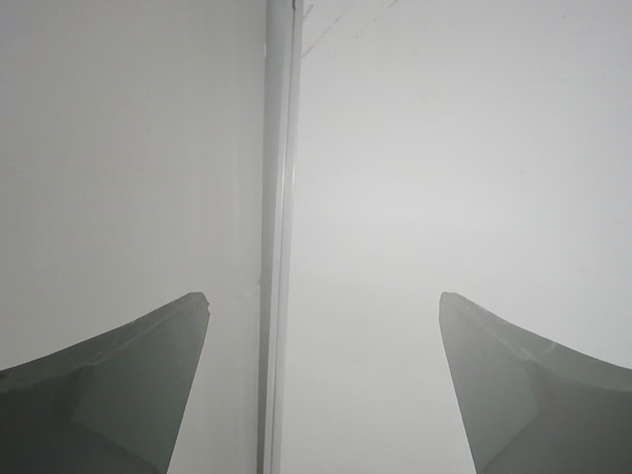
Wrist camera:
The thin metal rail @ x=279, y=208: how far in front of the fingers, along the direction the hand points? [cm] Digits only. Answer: 24.5
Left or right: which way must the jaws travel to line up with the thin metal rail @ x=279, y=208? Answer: left
